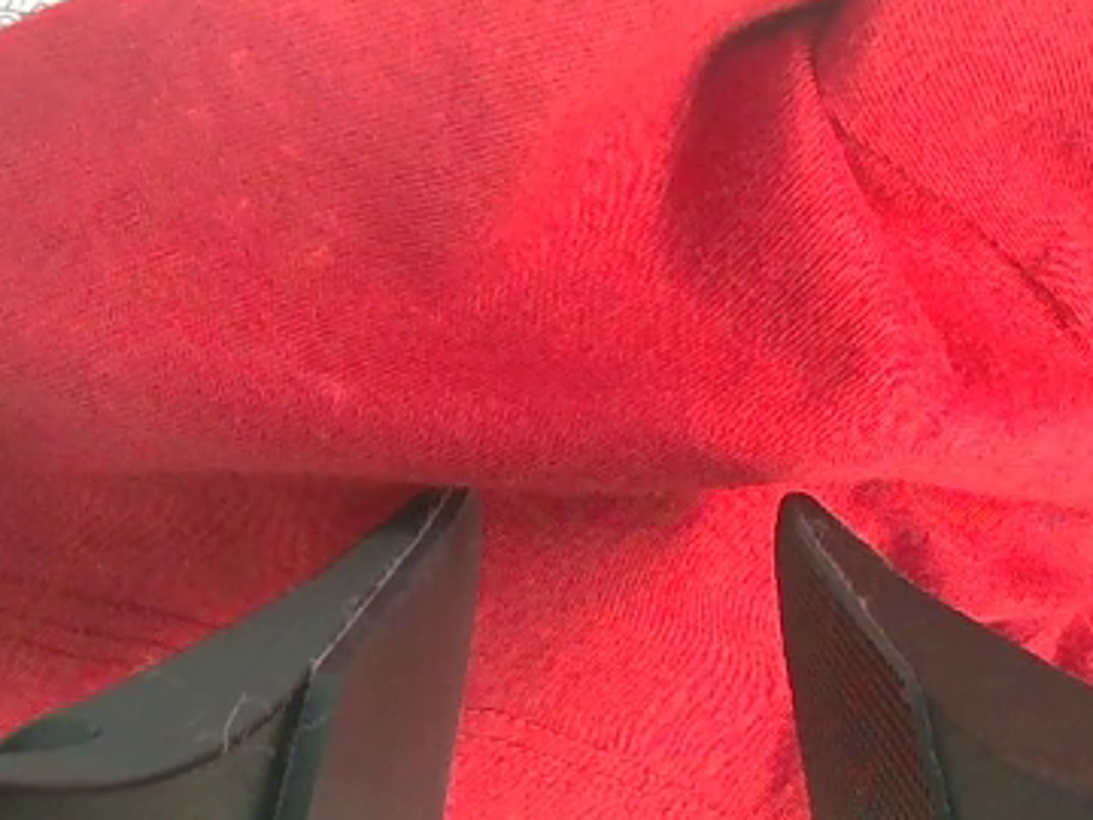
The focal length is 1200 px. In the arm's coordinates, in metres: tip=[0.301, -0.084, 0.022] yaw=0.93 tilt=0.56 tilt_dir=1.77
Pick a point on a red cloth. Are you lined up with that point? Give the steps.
Red cloth: pixel (590, 241)
Spot straight below the gripper: (610, 510)
Offset right in the image ≈ -0.003 m
Offset up in the image ≈ 0.038 m
Image right, in the arm's axes = (cos(yaw), sin(yaw)) = (cos(0.93), sin(0.93)) = (0.598, 0.802)
Image up, in the arm's axes = (-sin(yaw), cos(yaw)) = (-0.802, 0.598)
Move = offset right * image right + offset up * image up = -0.003 * (0.598, 0.802) + 0.038 * (-0.802, 0.598) = (-0.032, 0.020) m
Target = tip + move = (0.301, -0.084) + (-0.032, 0.020) = (0.269, -0.064) m
Distance to move = sqrt((-0.032)^2 + 0.020^2) = 0.038 m
Lined up (within 0.02 m)? 0.038 >= 0.02, so no
